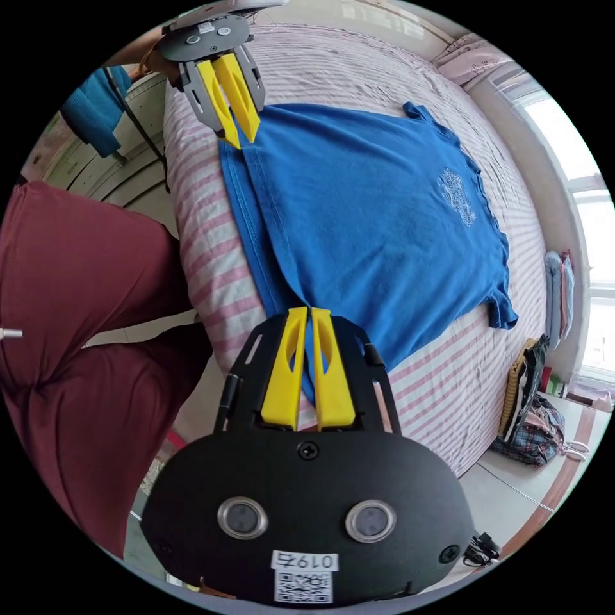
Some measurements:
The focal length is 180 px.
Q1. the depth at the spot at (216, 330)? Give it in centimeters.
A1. Around 23.1 centimeters.

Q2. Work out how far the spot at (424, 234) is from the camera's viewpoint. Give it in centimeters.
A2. Around 27.4 centimeters.

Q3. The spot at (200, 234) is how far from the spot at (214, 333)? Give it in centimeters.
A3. Around 14.3 centimeters.

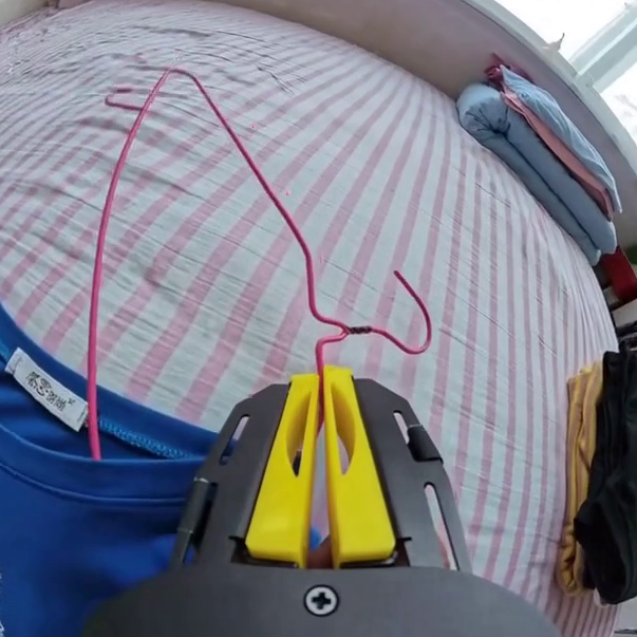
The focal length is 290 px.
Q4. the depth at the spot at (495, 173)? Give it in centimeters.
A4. Around 63.5 centimeters.

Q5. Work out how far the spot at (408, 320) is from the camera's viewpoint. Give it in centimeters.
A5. Around 31.0 centimeters.

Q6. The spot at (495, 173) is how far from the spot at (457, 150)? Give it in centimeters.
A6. Around 12.5 centimeters.

